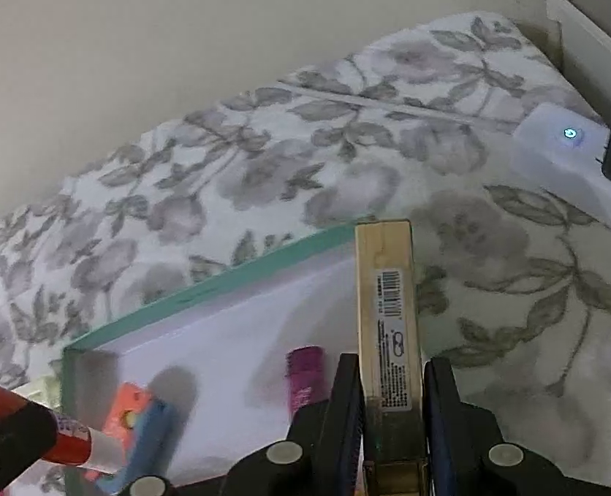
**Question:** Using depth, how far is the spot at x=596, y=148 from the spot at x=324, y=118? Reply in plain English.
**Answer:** About 21.3 cm.

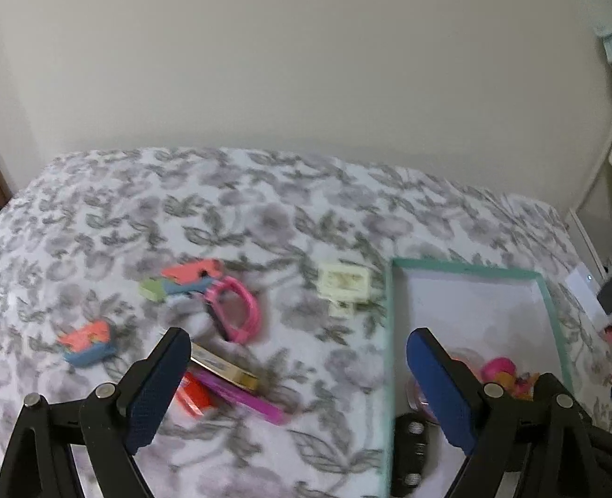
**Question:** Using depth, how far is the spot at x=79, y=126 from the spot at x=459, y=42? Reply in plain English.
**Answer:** About 87.4 cm.

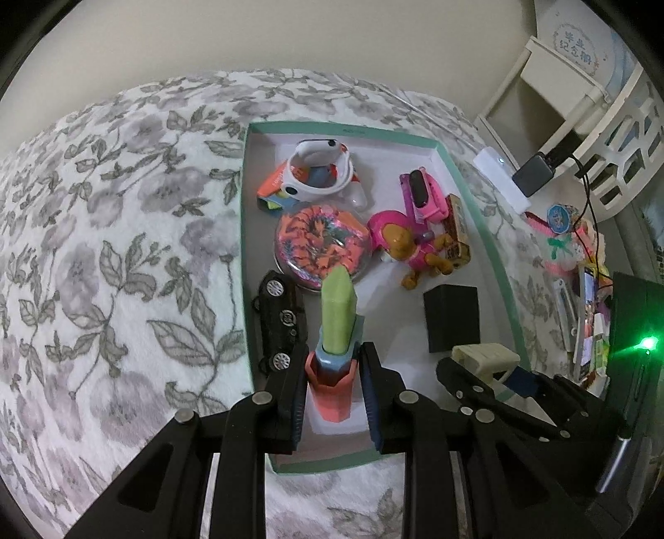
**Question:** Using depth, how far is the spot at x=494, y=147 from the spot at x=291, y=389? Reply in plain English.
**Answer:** About 61.4 cm.

